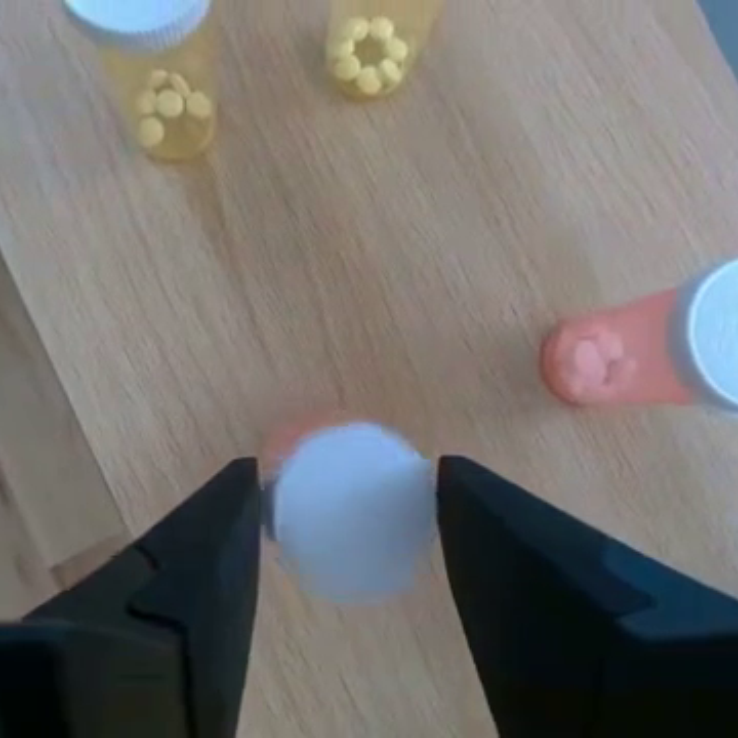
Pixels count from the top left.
Please give the horizontal and the vertical move that line up the jaws with the yellow bottle at (380,29). No need to be exact.
right: 1 centimetre / up: 8 centimetres
To grab the pink bottle at (718,345), do I steer left or right?
right
From the fingertips, how far forward (along the gripper axis) is the yellow bottle at (380,29)? No need to be exact.
8 centimetres
Give me the depth of the pink bottle at (718,345). No need to be exact.
11 centimetres
